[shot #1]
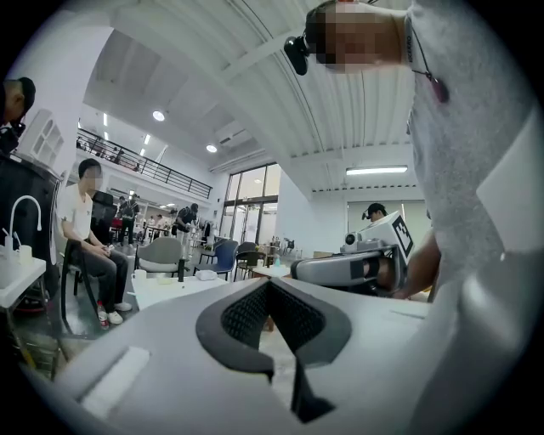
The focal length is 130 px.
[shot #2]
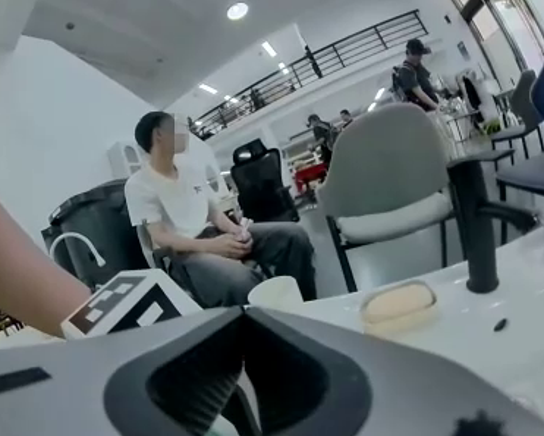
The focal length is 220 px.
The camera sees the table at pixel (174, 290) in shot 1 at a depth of 0.6 meters.
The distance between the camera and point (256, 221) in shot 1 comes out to 5.2 meters.
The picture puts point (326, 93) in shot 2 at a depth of 4.7 meters.
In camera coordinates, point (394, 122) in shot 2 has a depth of 0.5 meters.
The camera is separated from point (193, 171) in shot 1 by 5.8 meters.
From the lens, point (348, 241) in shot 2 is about 0.8 meters away.
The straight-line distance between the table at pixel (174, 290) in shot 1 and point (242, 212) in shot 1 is 5.2 meters.
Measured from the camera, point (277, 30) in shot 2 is 4.8 meters away.
